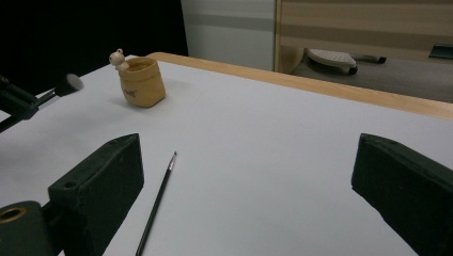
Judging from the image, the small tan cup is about 10.2 centimeters long.
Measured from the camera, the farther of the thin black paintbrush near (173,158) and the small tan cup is the small tan cup.
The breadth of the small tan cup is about 7.2 centimeters.
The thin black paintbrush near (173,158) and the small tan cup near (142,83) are 17.3 centimeters apart.
